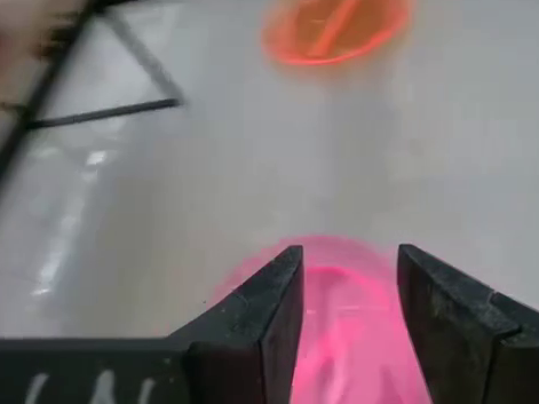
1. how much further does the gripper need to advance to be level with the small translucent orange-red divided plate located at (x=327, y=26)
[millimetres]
Approximately 321 millimetres
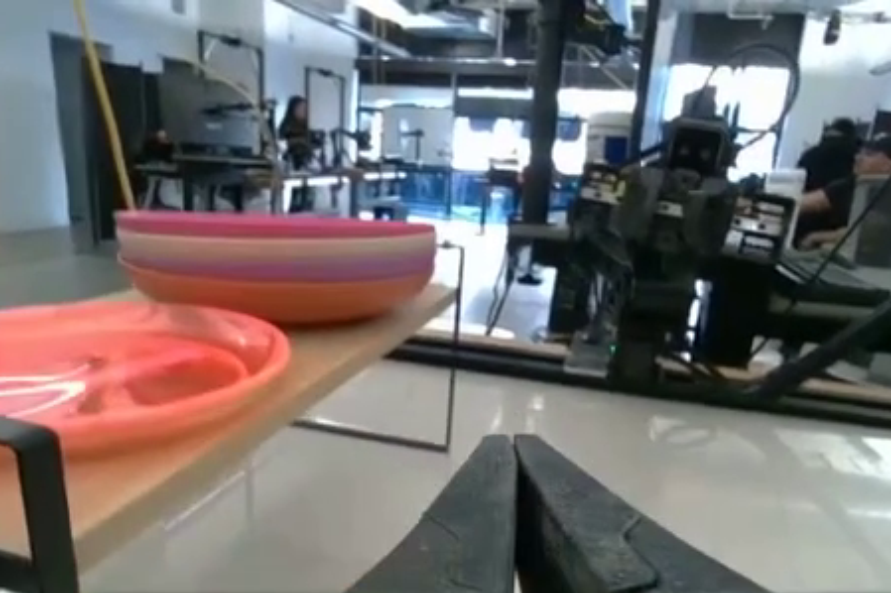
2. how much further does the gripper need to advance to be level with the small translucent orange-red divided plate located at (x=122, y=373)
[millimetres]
Approximately 153 millimetres
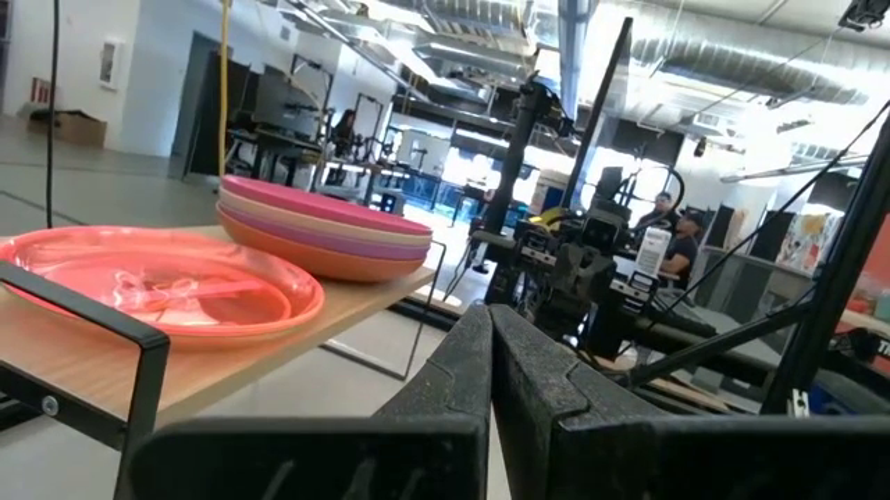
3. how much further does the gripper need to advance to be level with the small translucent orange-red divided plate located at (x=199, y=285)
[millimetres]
Approximately 154 millimetres
